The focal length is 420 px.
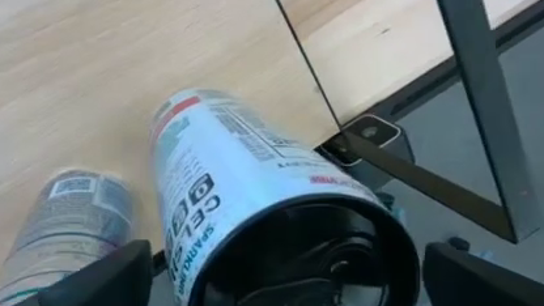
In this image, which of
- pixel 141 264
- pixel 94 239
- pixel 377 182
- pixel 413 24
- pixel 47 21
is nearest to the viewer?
pixel 141 264

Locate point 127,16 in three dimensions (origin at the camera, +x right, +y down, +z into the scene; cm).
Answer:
(-6.9, -6.5, 20.3)

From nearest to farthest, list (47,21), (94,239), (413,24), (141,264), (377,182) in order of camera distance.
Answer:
(141,264)
(94,239)
(47,21)
(377,182)
(413,24)

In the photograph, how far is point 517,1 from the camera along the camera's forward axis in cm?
32.0

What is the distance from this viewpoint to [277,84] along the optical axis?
0.768 ft

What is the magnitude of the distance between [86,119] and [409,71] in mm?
218

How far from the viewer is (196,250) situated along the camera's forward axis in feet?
0.324

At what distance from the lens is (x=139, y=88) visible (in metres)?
0.213

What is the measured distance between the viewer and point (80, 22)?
19.7 cm

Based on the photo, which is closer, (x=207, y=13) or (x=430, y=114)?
(x=207, y=13)

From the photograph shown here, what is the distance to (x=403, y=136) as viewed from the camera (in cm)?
26.0

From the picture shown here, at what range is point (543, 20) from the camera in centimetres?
32.9

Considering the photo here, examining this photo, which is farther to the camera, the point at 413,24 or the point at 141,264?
the point at 413,24

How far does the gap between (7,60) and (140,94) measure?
0.061m

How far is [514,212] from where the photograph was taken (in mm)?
133

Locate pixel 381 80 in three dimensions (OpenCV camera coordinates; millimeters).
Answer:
(75, -50, 303)

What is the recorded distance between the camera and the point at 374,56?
0.297m

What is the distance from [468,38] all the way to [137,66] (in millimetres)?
153

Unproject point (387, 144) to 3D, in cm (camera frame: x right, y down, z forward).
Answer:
(6.8, -0.5, 25.5)

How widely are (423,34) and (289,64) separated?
0.122 m

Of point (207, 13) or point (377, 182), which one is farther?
point (377, 182)

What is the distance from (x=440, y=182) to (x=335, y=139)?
8.7 cm

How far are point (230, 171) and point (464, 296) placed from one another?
6.4cm
